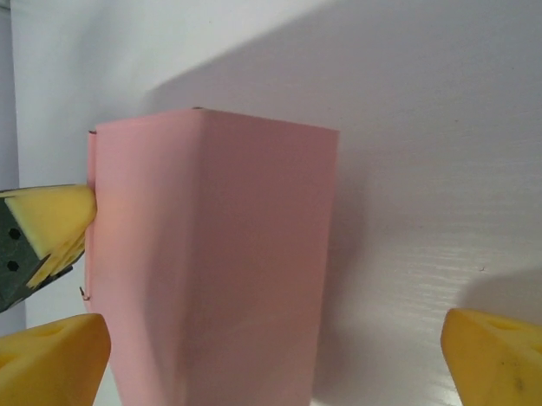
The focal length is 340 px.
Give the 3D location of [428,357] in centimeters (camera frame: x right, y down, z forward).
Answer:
(4.7, 4.6, 9.9)

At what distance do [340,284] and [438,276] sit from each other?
0.034 m

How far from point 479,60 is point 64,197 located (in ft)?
0.602

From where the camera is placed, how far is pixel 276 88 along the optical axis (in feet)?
0.459

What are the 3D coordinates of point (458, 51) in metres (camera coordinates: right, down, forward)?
(0.052, -0.042, 0.092)

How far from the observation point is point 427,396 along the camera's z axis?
100mm

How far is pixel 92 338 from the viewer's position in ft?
0.286

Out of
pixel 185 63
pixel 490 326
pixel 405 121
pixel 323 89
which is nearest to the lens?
pixel 490 326

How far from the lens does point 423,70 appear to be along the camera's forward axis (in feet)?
0.324

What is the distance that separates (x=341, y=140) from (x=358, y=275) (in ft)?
0.154

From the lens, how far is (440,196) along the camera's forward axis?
0.096 meters

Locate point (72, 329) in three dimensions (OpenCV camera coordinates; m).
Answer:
(-0.048, 0.030, 0.081)

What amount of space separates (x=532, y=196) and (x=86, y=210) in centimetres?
18.7

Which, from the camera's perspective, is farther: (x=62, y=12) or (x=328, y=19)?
(x=62, y=12)

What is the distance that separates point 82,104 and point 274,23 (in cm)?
24.0

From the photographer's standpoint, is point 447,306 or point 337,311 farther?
point 337,311

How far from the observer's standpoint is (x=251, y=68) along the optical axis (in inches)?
5.92

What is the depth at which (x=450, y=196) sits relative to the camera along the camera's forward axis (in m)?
0.094

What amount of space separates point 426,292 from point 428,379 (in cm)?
2.6

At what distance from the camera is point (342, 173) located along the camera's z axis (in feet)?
0.389

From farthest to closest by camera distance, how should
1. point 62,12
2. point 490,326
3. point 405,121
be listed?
point 62,12 > point 405,121 > point 490,326

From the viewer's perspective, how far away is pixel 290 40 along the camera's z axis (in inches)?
5.28

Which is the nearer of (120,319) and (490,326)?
(490,326)
